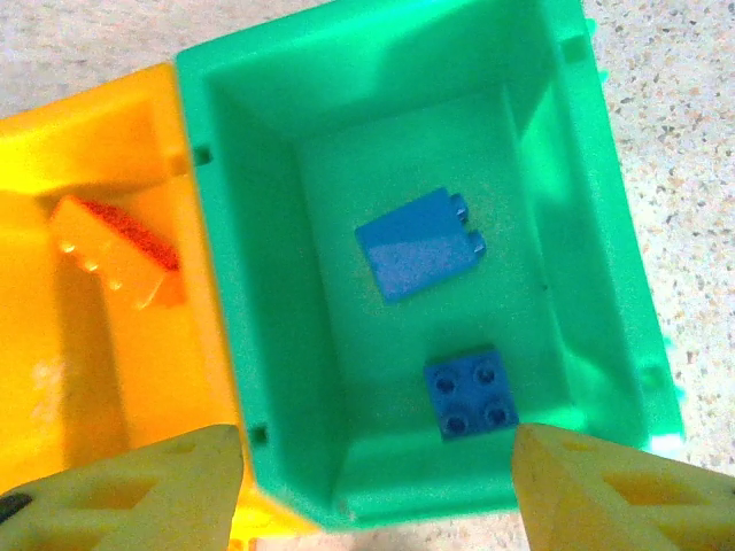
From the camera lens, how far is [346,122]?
19.9cm

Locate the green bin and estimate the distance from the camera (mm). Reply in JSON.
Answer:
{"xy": [264, 287], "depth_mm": 148}

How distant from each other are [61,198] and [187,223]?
0.114 metres

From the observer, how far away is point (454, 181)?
199 mm

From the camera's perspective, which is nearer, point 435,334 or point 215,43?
point 215,43

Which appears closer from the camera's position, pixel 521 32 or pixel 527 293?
pixel 521 32

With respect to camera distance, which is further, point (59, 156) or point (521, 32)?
point (59, 156)

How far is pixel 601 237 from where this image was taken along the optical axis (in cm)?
11.8

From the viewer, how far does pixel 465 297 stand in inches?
7.81

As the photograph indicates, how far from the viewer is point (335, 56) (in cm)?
14.5

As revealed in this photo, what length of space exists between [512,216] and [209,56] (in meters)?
0.131

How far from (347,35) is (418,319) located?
0.118m

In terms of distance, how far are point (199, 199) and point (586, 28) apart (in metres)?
0.121

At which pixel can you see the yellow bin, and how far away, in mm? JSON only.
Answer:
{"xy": [69, 380], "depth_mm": 206}

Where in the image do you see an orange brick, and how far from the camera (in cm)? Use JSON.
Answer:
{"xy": [115, 247], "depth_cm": 19.9}

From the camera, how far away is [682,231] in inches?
7.22

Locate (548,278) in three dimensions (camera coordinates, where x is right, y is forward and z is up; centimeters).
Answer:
(7.5, 18.9, 0.1)

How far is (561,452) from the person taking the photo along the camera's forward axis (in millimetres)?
75

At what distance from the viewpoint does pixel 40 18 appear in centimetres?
24.8

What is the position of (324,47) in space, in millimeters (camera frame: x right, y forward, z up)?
(-14, 139, 72)
